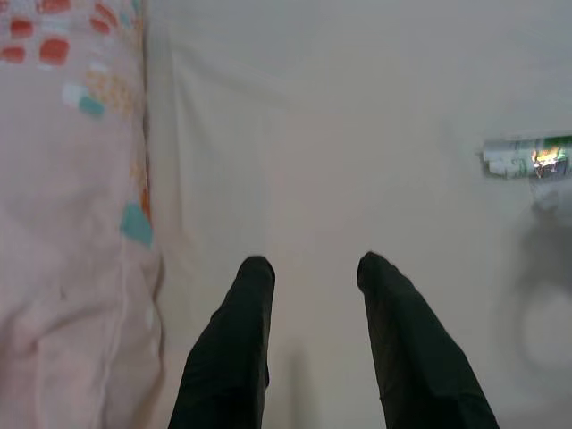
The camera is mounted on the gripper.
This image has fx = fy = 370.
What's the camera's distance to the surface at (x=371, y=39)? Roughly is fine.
about 44 cm
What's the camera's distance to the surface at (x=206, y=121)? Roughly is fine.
about 44 cm
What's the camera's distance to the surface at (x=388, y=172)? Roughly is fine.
about 32 cm
